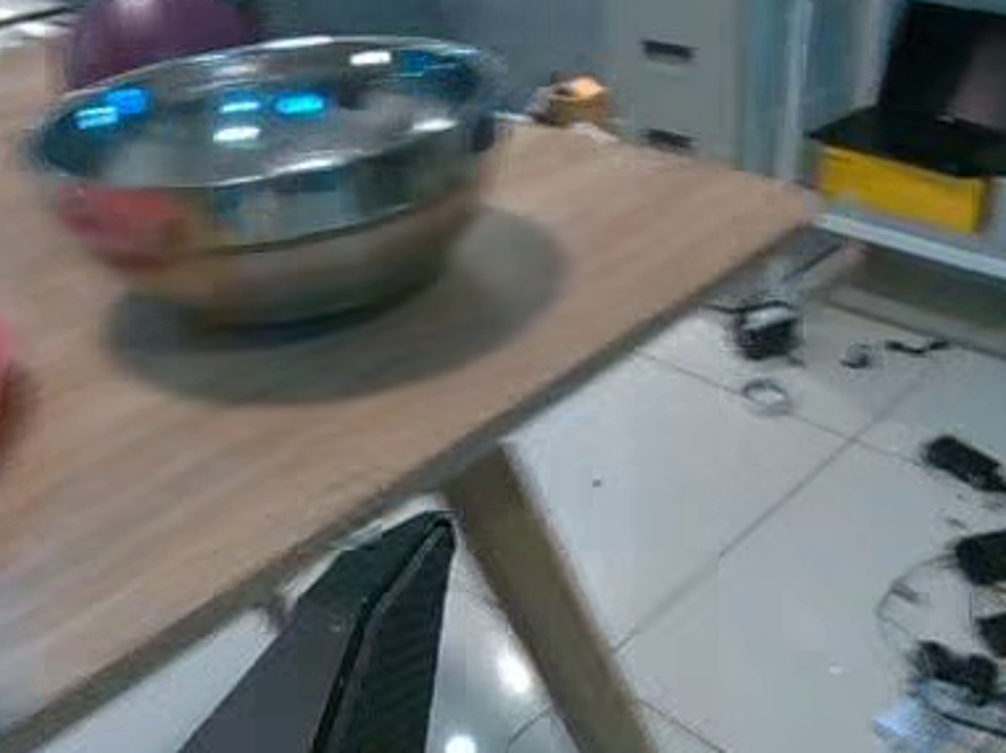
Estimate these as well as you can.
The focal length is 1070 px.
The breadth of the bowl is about 15.0 cm.
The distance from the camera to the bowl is 34.7 cm.
